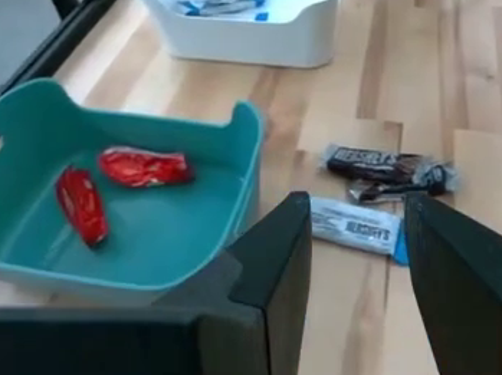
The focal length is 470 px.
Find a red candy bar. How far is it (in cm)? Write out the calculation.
Location: (137, 168)
Edges: (97, 163), (192, 174)
Apparent span = sqrt((192 - 97)**2 + (174 - 163)**2) = 96 px
Real span ~ 7.7 cm
Distance from the camera = focal length * real span / apparent span = 470 * 7.7 / 96 = 37.7 cm
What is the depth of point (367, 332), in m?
0.293
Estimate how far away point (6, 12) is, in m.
2.140
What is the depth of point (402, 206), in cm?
35.6
